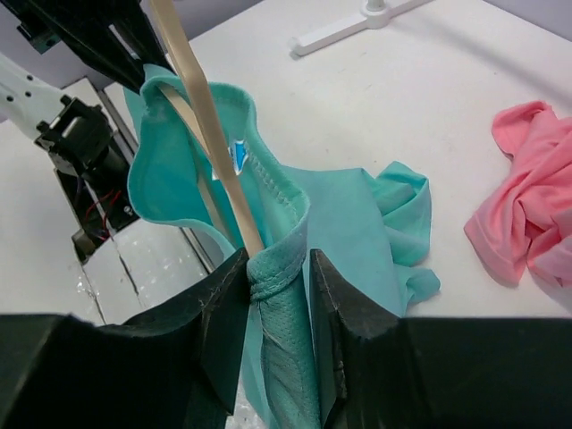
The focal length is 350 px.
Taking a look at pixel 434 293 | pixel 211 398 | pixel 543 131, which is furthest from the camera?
pixel 543 131

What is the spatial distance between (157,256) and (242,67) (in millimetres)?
400

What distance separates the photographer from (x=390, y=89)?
59.6cm

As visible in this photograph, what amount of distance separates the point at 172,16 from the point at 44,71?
29.44 inches

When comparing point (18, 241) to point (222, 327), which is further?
point (18, 241)

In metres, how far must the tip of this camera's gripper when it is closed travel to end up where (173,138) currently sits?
0.114

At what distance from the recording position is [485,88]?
569mm

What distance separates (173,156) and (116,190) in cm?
39.7

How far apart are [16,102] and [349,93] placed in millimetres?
474

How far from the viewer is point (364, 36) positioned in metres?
0.673

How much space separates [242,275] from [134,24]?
0.169 meters

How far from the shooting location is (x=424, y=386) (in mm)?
30

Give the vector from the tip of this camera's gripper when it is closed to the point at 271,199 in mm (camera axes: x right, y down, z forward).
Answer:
(-4, -24, 4)

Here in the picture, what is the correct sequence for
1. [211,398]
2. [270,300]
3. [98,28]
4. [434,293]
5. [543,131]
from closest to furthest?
[211,398]
[270,300]
[98,28]
[434,293]
[543,131]

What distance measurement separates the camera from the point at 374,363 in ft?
0.135

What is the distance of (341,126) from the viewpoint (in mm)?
572

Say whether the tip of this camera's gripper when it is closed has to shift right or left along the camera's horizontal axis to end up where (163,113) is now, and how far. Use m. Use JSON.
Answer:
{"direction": "left", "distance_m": 0.071}

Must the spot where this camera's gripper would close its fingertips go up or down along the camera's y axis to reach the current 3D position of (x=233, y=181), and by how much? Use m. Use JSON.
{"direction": "up", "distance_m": 0.031}

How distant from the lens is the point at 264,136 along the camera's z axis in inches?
23.07

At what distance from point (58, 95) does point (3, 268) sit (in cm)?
29.0

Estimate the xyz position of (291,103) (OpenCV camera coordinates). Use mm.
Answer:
(-4, -190, 613)

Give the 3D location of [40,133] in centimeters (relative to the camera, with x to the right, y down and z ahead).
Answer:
(-31.9, -9.9, 43.6)

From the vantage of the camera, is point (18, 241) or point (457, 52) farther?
point (457, 52)

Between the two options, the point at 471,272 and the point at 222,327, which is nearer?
the point at 222,327

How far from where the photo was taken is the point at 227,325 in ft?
0.305

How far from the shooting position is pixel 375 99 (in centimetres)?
59.0

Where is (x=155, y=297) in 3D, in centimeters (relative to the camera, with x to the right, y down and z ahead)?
(-18.6, 11.4, 46.8)
